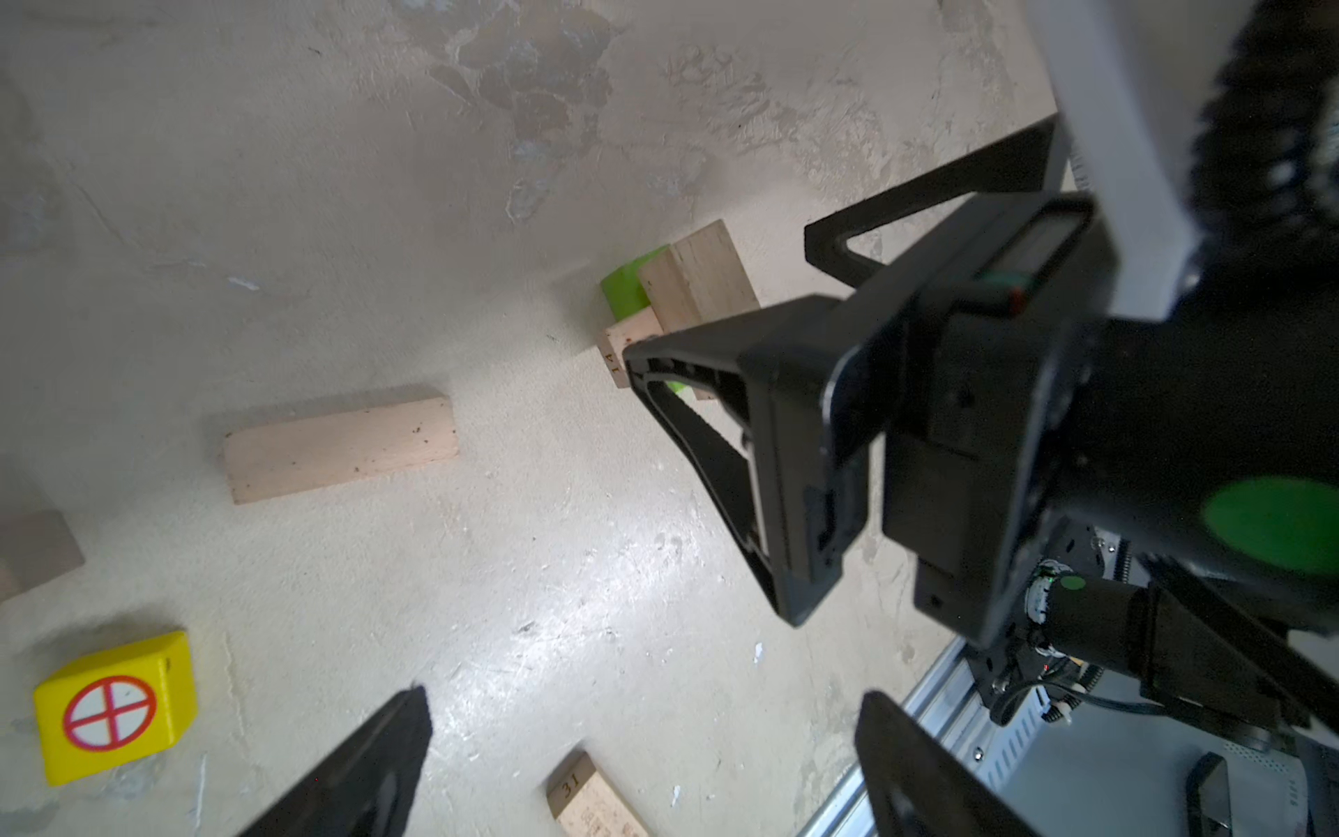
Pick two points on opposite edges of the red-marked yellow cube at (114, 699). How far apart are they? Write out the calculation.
Actual size ≈ 3.3 cm
Endpoints: (101, 652), (131, 760)
Size in the image = √((131 − 101)² + (760 − 652)²) = 112 px
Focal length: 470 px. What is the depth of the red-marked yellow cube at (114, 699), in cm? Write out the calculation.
Depth = focal length × actual size / size in the image = 470 × 3.3 / 112 = 13.8 cm
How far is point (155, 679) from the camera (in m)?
0.148
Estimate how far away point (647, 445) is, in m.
0.247
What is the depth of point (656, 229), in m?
0.254
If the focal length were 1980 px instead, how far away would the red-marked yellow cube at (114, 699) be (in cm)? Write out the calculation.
Depth = focal length × actual size / size in the image = 1980 × 3.3 / 112 = 58.3 cm
